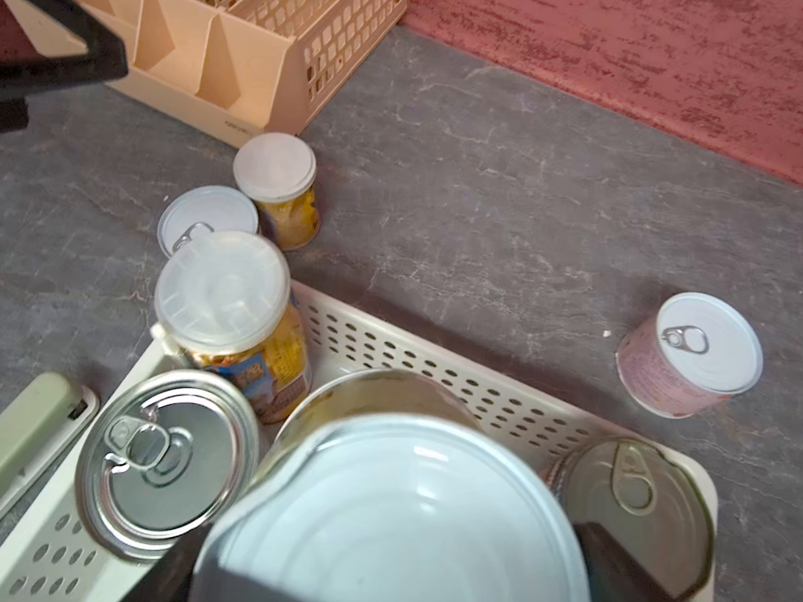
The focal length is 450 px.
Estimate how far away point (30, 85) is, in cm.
15.5
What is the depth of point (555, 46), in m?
0.55
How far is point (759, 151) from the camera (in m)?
0.52
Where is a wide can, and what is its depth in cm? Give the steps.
Position in the image: (383, 570)
Edges: (199, 559), (583, 559)
Size in pixels = 583 - 199 = 384 px
True size ~ 6.9 cm
Depth = focal length * true size / size in pixels = 450 * 6.9 / 384 = 8.1 cm
